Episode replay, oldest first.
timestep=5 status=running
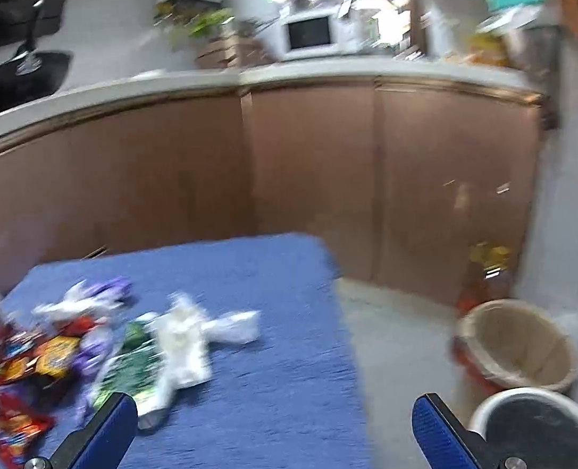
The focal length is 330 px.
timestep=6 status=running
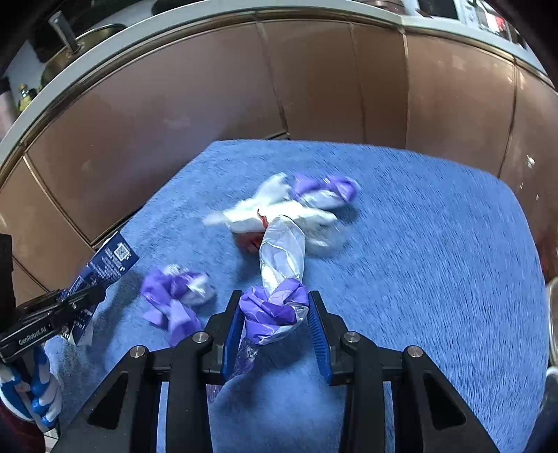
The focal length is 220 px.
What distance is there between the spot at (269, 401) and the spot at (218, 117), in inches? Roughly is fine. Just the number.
19
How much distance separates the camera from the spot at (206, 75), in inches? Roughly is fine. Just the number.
12
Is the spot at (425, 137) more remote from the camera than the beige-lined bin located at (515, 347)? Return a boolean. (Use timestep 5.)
True
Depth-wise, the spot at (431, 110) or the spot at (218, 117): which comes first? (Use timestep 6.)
spot at (218, 117)
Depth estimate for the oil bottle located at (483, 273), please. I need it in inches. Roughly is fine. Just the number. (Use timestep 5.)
30
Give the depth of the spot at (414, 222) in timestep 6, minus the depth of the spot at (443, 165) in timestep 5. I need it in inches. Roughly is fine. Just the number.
-25
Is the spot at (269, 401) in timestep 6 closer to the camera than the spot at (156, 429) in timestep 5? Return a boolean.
True
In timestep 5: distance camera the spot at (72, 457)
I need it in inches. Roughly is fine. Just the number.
2
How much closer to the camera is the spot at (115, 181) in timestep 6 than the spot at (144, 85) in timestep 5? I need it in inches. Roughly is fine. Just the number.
14
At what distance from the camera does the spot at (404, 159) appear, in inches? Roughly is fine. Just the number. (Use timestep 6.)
10
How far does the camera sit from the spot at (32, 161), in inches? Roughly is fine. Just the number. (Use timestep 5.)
20
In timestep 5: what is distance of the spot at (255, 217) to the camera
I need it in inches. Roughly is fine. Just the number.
47
